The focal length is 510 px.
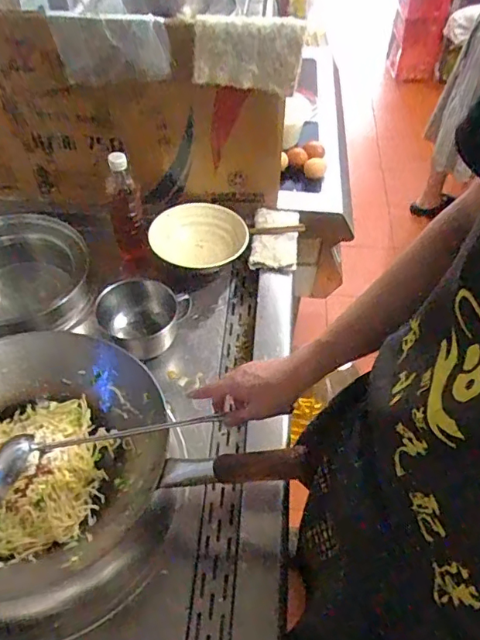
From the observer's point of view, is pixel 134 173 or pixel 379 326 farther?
pixel 134 173

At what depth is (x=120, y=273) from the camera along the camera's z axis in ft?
3.698

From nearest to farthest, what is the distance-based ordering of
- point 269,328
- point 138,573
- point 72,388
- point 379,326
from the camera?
point 379,326 → point 138,573 → point 72,388 → point 269,328

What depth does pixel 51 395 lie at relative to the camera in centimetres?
84.9

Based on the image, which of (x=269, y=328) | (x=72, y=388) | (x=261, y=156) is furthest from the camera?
(x=261, y=156)

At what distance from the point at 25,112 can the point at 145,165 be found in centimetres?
25.2

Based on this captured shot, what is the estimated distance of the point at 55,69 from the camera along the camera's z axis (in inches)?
39.08

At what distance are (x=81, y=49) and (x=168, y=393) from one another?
63.3 centimetres

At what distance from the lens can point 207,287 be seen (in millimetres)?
1139

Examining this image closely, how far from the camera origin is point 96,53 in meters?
0.884

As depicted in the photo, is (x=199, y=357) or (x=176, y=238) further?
(x=176, y=238)

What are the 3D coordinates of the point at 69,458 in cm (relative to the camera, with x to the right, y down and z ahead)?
(-26.1, 21.2, 76.8)

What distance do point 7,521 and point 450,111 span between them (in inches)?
80.92

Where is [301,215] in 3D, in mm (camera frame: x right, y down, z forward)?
(137, -229, 1172)

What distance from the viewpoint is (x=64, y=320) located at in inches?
41.68

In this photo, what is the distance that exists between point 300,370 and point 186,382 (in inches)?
14.53

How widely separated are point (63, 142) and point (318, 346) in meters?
0.749

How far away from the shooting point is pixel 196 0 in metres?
1.694

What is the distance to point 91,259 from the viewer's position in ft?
3.792

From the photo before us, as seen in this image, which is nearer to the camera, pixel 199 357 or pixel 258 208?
pixel 199 357

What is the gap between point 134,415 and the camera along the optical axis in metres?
0.801

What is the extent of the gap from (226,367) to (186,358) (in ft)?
0.274

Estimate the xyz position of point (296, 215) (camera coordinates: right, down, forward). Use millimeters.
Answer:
(128, -233, 1188)
